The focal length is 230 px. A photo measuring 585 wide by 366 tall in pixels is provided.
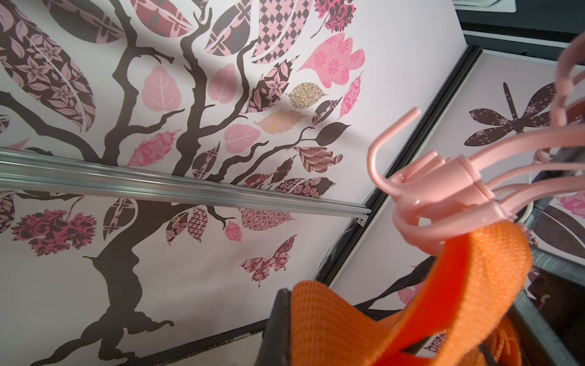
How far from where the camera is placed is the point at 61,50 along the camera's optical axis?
9.04 inches

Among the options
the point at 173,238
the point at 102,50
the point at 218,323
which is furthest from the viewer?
the point at 218,323

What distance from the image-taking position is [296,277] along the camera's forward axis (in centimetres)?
81.2

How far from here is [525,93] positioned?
21.81 inches

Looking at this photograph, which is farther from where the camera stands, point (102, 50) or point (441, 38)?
point (441, 38)

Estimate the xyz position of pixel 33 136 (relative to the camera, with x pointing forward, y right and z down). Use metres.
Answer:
(0.257, -0.295, -0.049)

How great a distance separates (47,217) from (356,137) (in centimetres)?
57.7

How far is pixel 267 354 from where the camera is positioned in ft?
0.216

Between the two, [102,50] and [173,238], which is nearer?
[102,50]

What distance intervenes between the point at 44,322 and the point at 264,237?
413 mm

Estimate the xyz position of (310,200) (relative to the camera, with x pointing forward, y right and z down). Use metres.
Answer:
(0.585, 0.046, 0.039)

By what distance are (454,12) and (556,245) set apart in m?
0.528

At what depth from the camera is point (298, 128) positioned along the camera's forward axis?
1.505ft

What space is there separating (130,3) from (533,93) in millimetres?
801

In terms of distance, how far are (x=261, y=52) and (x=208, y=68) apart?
0.082 m

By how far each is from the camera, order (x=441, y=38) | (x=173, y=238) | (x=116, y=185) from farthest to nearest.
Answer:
(x=441, y=38) > (x=173, y=238) > (x=116, y=185)

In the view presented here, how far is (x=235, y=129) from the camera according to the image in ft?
1.269

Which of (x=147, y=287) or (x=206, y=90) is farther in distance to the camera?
(x=147, y=287)

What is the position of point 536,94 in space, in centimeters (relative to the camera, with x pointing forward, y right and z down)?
(54.0, 56.9, -19.3)

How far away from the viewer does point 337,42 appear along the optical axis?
39.0cm

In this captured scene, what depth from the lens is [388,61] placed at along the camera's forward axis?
0.488 metres

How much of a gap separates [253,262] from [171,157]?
373mm

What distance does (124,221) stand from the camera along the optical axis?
1.244ft
